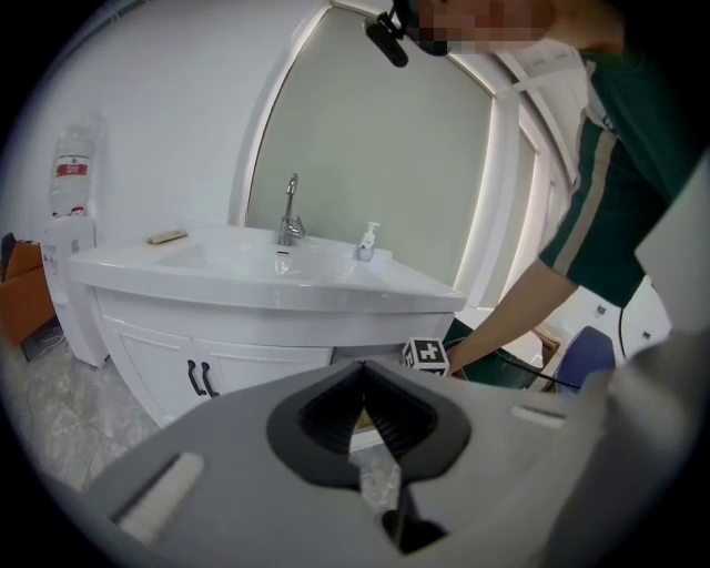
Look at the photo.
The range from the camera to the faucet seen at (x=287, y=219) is 58.8 cm.
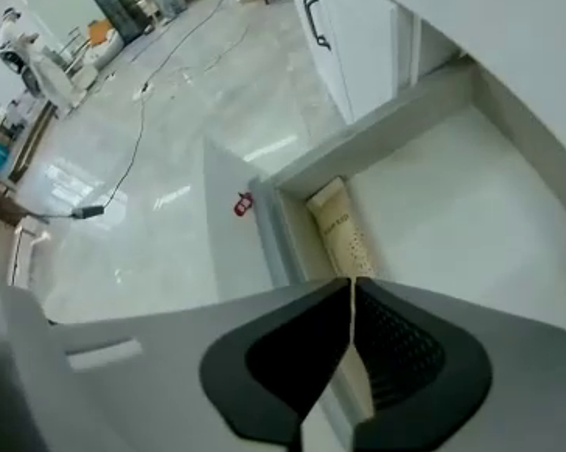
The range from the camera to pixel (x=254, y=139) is 104.0 cm.
